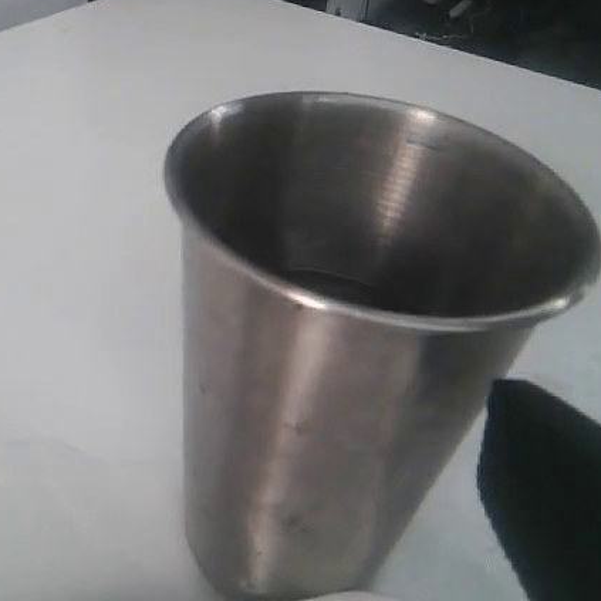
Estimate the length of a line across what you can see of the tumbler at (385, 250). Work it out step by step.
Actual size ≈ 10.6 cm
Edge pixels: (377, 98), (402, 532)
Size in the image = √((402 - 377)² + (532 - 98)²) = 435 px
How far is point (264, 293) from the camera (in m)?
0.115
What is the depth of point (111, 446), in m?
0.229
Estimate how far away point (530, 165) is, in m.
0.159
